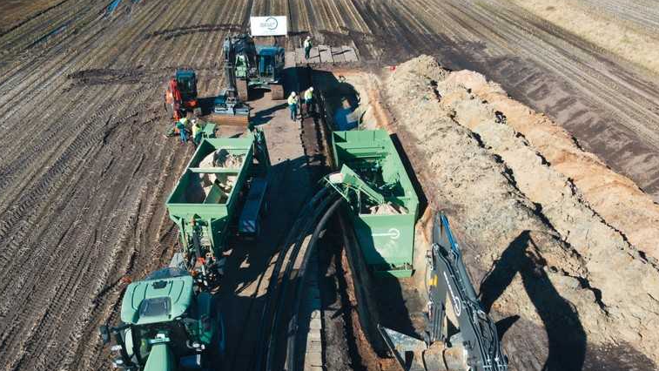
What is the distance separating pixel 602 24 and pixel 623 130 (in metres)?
15.5

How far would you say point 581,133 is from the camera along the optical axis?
1903cm

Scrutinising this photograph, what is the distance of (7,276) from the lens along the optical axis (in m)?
11.5

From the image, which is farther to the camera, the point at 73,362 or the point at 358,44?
the point at 358,44

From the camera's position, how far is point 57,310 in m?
10.5

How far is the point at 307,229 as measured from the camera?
1282cm

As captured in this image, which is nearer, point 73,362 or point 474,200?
point 73,362

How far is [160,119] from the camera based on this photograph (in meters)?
20.0

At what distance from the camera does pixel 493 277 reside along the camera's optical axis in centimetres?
1133

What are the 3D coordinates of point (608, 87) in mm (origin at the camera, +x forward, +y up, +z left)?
(22274, 4765, -13602)

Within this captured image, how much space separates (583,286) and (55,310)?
12.4 m

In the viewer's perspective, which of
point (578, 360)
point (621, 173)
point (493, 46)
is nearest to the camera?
point (578, 360)

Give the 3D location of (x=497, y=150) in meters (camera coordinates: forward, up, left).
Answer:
(16.37, 1.26, -6.02)

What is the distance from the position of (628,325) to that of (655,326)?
499 mm

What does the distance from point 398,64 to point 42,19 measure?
86.4 feet

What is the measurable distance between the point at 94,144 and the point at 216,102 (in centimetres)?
527

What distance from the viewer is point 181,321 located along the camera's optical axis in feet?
24.5

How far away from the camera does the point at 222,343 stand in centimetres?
900

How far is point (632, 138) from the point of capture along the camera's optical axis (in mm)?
17666

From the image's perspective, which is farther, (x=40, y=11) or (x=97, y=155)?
(x=40, y=11)

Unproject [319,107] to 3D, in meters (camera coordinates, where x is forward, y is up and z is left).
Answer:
(22.62, 3.85, 0.47)

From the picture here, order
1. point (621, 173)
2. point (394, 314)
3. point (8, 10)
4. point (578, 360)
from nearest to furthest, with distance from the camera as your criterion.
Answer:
point (578, 360), point (394, 314), point (621, 173), point (8, 10)

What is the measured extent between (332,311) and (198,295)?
11.2 ft
